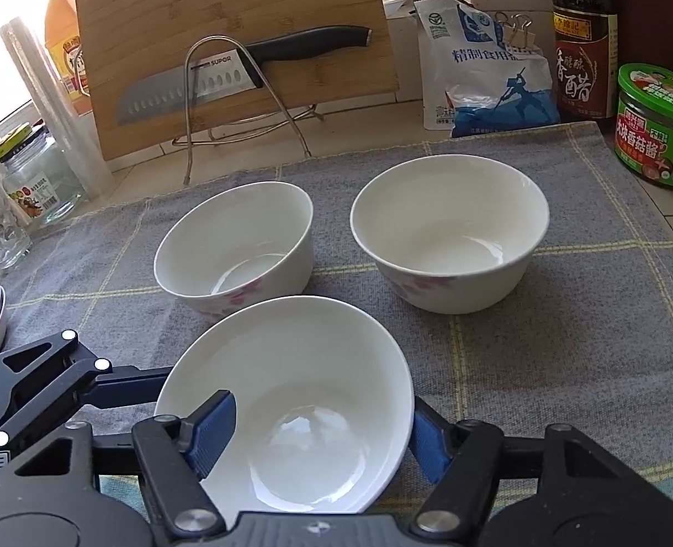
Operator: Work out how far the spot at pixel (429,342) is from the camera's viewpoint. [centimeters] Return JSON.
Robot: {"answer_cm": 22.4}
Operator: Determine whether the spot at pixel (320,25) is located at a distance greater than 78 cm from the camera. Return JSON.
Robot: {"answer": false}
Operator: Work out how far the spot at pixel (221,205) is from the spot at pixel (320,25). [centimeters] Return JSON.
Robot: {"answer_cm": 21.6}
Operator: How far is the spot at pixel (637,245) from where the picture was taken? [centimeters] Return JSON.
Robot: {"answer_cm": 23.4}
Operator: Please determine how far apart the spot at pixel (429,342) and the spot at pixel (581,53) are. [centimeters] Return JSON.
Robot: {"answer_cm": 31.5}
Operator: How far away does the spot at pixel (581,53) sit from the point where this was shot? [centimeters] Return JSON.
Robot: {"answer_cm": 29.6}
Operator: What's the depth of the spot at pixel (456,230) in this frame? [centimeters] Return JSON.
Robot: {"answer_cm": 26.3}
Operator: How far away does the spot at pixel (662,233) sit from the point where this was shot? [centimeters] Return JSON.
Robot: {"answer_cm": 23.6}
